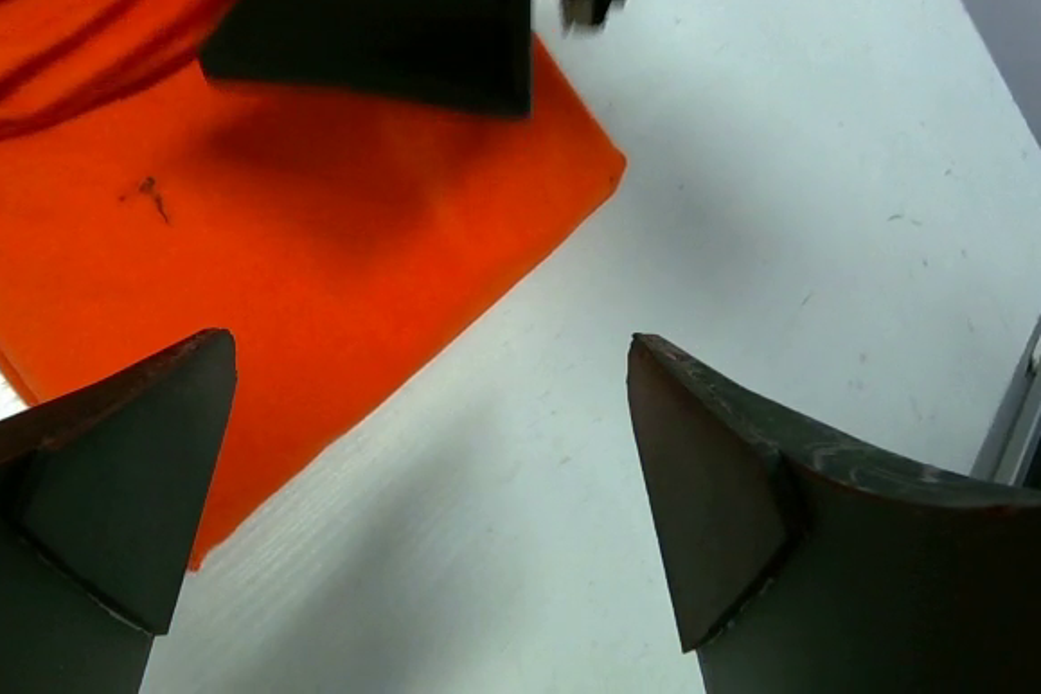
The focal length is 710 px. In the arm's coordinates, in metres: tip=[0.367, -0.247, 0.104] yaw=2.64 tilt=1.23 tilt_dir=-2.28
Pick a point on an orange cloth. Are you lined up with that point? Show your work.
Orange cloth: at (344, 231)
Where the gripper would land if lowered straight down: (304, 388)
Offset right in the picture ~ 0.009 m
Offset up in the picture ~ 0.050 m
Picture right, in the arm's axes = (cos(yaw), sin(yaw)) = (cos(2.64), sin(2.64)) = (-0.877, 0.481)
Picture up, in the arm's axes = (-sin(yaw), cos(yaw)) = (-0.481, -0.877)
Move = offset right * picture right + offset up * picture up = 0.009 * (-0.877, 0.481) + 0.050 * (-0.481, -0.877) = (-0.032, -0.040) m
Goal = tip + move = (0.367, -0.247) + (-0.032, -0.040) = (0.335, -0.287) m
Distance to move = sqrt((-0.032)**2 + (-0.040)**2) = 0.051 m
Lined up (within 0.02 m)? 0.051 >= 0.02, so no
